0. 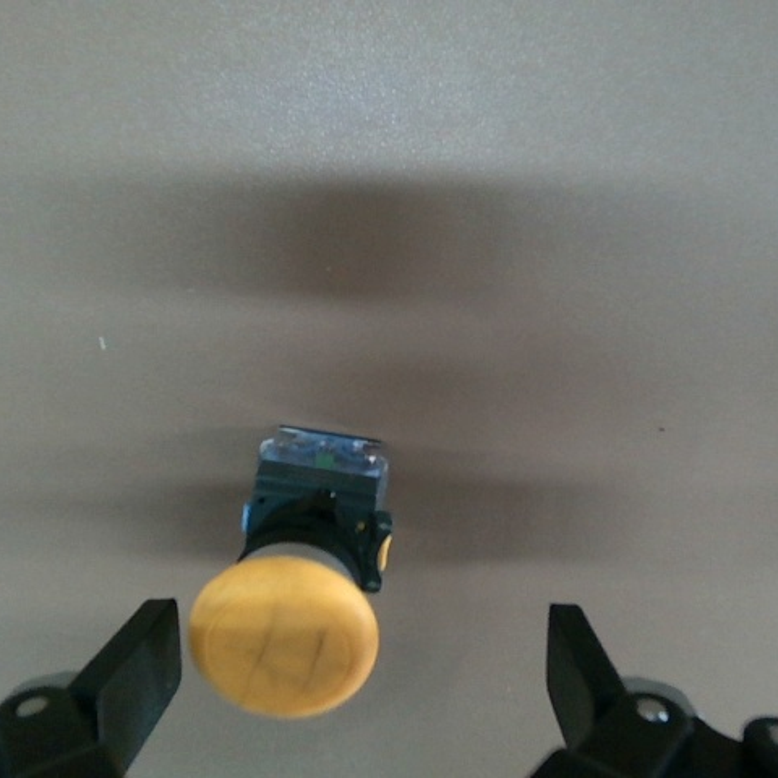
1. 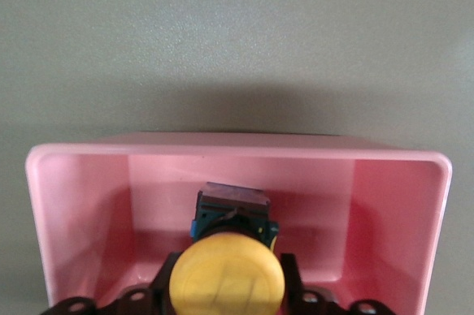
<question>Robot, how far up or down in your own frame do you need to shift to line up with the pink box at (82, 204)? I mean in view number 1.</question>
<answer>up: 4.5cm</answer>
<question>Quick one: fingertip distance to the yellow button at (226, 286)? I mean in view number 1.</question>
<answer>5.7cm</answer>
